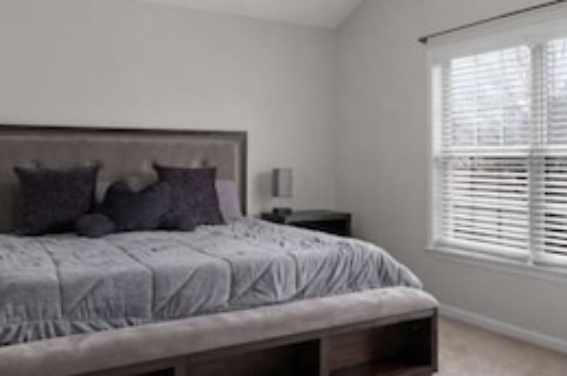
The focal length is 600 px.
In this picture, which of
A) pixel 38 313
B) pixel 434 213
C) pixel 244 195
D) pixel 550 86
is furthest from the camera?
pixel 244 195

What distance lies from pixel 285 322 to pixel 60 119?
266cm

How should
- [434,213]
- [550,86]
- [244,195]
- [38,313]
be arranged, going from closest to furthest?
[38,313]
[550,86]
[434,213]
[244,195]

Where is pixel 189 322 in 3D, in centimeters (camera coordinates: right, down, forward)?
(-38, 57, 269)

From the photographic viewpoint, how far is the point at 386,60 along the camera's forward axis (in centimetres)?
491

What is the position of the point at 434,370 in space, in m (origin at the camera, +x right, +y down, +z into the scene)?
(0.81, 0.95, 3.14)

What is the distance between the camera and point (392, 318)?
3.06 meters

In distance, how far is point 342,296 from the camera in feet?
10.0

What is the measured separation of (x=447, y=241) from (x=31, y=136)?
307 centimetres

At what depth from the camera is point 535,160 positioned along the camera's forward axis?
3.69m

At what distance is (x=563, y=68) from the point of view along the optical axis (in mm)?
3469

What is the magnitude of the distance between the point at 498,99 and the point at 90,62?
300 cm

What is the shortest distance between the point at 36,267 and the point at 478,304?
2.80 metres

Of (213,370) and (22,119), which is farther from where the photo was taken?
(22,119)

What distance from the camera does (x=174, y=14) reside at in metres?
4.94

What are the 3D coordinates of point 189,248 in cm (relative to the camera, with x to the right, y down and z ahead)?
(-47, 31, 329)

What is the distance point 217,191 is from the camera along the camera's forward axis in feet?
15.4

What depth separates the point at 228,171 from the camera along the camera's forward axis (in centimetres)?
513

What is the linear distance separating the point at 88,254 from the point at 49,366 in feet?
2.77

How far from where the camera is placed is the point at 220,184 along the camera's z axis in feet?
15.9

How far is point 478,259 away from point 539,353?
2.55ft

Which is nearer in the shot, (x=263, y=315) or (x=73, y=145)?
(x=263, y=315)

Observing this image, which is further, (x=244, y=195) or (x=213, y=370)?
(x=244, y=195)
